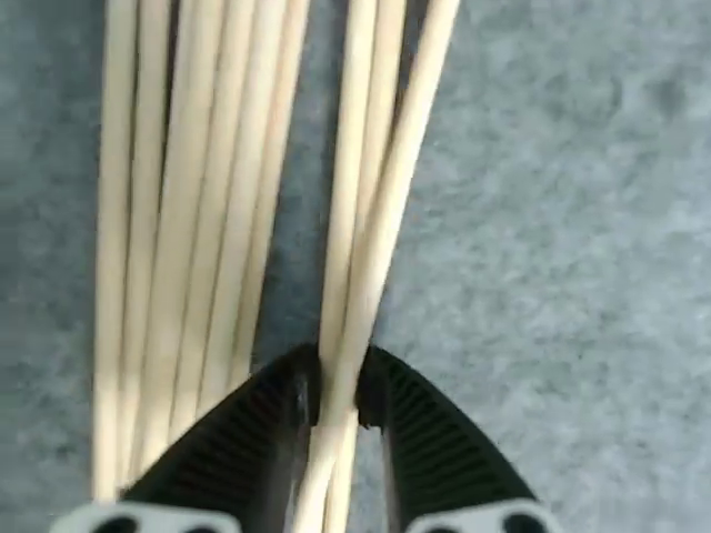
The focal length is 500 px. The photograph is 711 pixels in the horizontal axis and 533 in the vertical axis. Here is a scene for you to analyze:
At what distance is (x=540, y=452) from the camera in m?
0.13

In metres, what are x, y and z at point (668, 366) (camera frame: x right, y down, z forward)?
(0.072, 0.024, 0.121)

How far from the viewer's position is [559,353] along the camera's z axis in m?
0.12

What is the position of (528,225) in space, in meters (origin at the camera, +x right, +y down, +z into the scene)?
(0.036, -0.009, 0.114)

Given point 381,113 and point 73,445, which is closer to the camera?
point 381,113

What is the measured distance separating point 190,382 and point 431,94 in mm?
85

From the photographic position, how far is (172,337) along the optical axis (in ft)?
0.38

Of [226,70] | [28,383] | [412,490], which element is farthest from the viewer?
[28,383]

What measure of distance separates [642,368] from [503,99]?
7.2 cm

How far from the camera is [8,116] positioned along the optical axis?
0.11 metres

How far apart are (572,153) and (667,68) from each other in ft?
0.08

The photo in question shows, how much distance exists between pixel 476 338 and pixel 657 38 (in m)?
0.07

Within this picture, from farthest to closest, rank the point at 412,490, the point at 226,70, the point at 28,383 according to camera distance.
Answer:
the point at 28,383 → the point at 226,70 → the point at 412,490

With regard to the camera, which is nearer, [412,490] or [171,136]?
[412,490]

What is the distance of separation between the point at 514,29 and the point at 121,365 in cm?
11.6

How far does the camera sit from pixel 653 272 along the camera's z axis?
11.6cm

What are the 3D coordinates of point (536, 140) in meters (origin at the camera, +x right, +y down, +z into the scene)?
(0.037, -0.028, 0.110)

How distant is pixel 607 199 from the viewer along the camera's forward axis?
11.3 centimetres

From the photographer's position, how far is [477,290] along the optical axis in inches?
4.63

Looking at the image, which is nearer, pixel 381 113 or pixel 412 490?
pixel 412 490

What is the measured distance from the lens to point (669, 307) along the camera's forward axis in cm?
11.8

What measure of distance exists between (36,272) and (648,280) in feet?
0.47

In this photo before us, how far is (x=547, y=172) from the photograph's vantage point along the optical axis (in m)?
0.11
